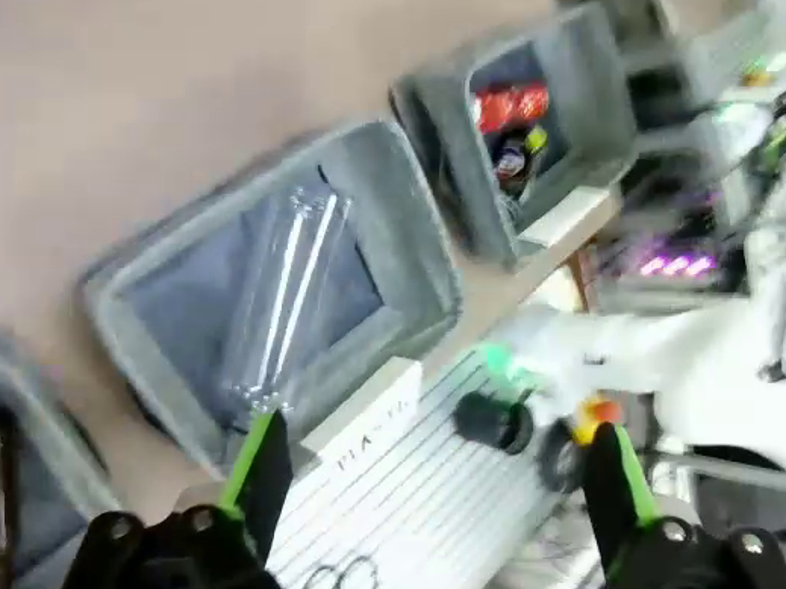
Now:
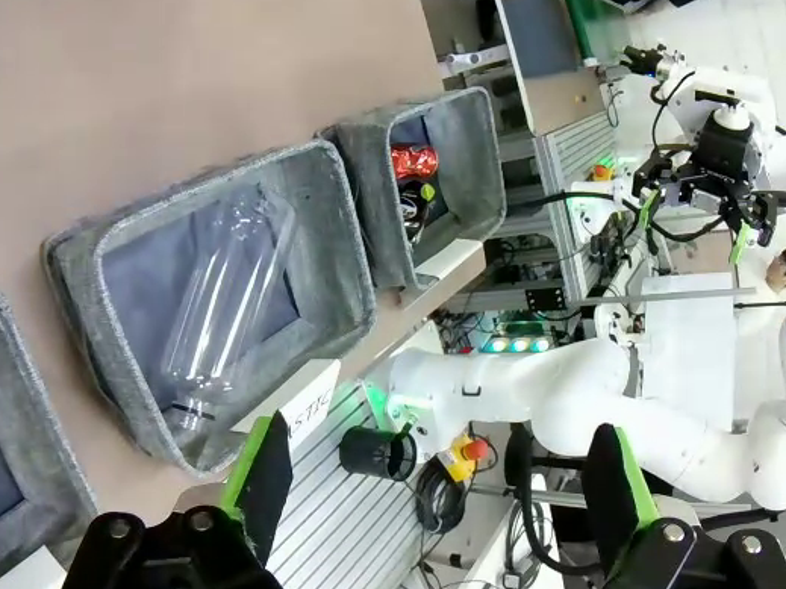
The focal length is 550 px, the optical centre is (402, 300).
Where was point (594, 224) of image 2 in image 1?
[751, 137]
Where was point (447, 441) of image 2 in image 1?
[572, 405]
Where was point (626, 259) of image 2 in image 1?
[784, 174]
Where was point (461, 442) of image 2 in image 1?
[587, 406]
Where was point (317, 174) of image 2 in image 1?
[381, 150]
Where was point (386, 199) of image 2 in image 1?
[475, 162]
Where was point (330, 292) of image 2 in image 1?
[416, 276]
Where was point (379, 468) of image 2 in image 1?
[494, 437]
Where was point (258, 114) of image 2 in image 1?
[313, 78]
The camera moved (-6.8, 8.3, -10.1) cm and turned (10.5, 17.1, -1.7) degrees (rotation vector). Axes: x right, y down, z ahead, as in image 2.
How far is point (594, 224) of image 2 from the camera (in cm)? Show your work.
Same point in image 1: (751, 137)
Lens distortion: too large to triangulate
Depth ~ 189.2 cm
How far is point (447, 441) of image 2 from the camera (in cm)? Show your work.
Same point in image 1: (572, 405)
Lens distortion: small
With the camera's turn undone = (572, 405) rotated by (-10.5, -17.1, 1.7) degrees = (402, 510)
Parallax in y = 510 - 441 = 69 px
Pixels from centre = 510 - 300 = 210 px
Depth = (focal length * move down - pixels from centre * move ahead) / parallax = (550 * 8.3 - 210 * (-10.1)) / 69 = (4565 - (-2121)) / 69 = 6686 / 69 = 96.9 cm
